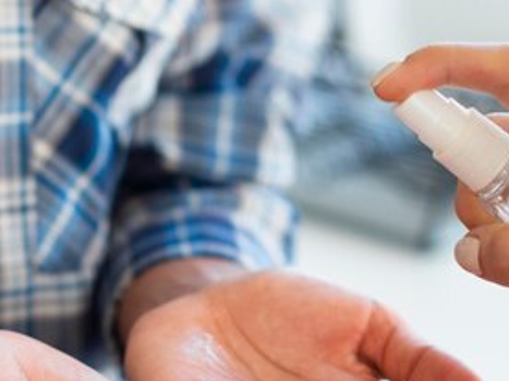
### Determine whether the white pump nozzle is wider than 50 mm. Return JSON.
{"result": false}

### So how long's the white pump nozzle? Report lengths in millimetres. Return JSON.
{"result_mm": 43}

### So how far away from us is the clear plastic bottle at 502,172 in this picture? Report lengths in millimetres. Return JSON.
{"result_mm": 754}

